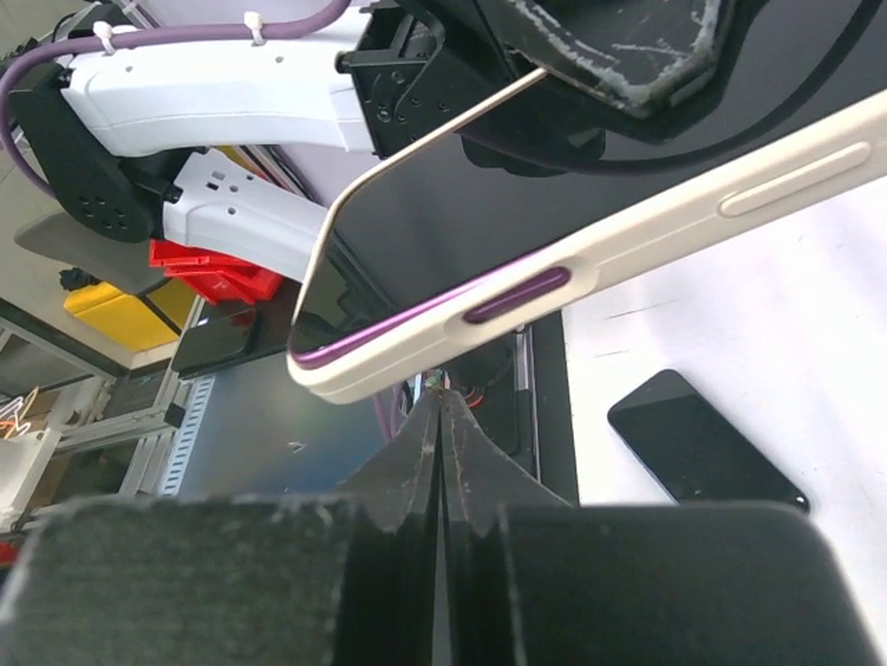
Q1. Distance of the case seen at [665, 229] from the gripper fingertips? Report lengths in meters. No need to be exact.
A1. It's 0.09 metres.

